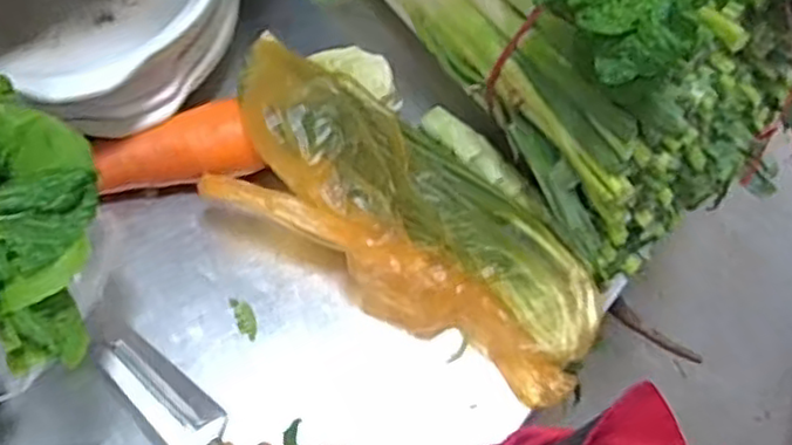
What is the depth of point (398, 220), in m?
0.634
